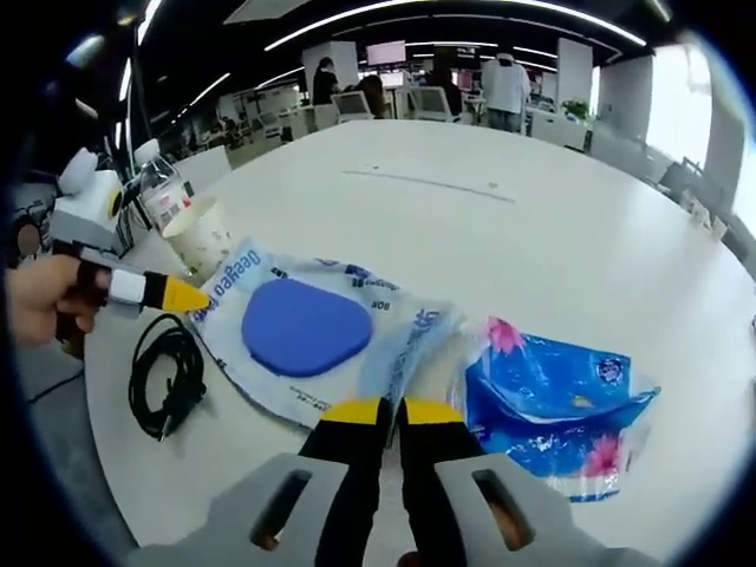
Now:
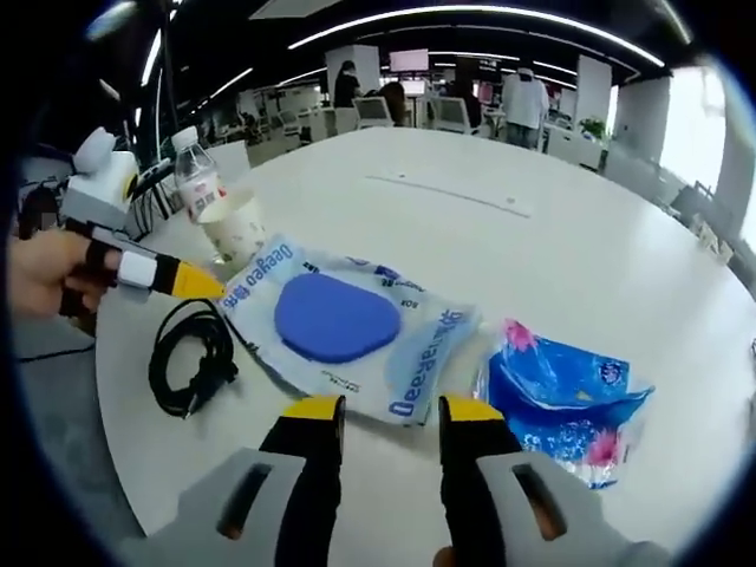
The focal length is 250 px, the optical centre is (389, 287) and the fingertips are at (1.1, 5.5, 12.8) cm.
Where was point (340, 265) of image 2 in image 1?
[308, 267]
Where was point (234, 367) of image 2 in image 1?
[203, 387]
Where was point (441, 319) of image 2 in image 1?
[415, 321]
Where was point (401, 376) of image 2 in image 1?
[373, 390]
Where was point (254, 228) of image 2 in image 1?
[218, 237]
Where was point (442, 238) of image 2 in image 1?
[419, 228]
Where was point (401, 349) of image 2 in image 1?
[373, 357]
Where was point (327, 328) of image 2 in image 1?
[294, 339]
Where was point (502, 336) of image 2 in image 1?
[484, 337]
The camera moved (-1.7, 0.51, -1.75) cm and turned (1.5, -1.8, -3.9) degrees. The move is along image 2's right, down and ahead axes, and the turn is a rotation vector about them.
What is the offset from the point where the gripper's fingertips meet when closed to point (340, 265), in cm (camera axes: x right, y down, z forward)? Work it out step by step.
Same point in image 1: (308, 267)
Lens distortion: too large to triangulate
Depth by eye ≈ 23.3 cm
Right of the camera = (x - centre x) * depth / focal length = (340 - 389) * 23.3 / 250 = -4.6 cm
Down from the camera = (y - centre y) * depth / focal length = (265 - 287) * 23.3 / 250 = -2.1 cm
Offset = (right, down, depth) - fingertips = (-4.6, -2.1, 23.3) - (1.1, 5.5, 12.8) = (-5.7, -7.6, 10.5) cm
Between the fingers? no
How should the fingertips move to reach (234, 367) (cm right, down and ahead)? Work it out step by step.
Same point in image 1: (203, 387)
Lens distortion: too large to triangulate
Depth by eye ≈ 15.1 cm
Right of the camera ≈ -11.4 cm
Down from the camera ≈ 5.9 cm
Offset = (right, down, depth) - fingertips = (-11.4, 5.9, 15.1) - (1.1, 5.5, 12.8) = (-12.5, 0.4, 2.3) cm
Between the fingers? no
